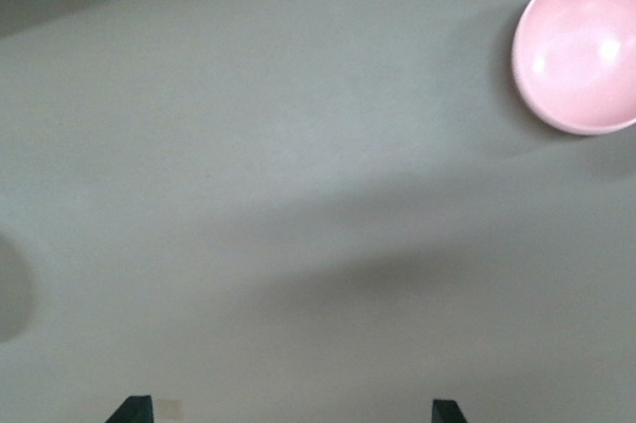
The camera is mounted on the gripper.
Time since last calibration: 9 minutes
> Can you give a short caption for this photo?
A pink bowl sits near the corner of a plain grey surface.
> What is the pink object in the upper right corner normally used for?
Holding food
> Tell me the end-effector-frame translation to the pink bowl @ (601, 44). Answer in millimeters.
Looks like 253 millimetres to the right, 199 millimetres up and 268 millimetres forward.
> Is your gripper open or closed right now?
My gripper is open.
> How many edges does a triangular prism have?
A triangular prism has nine edges.
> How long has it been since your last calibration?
9 minutes
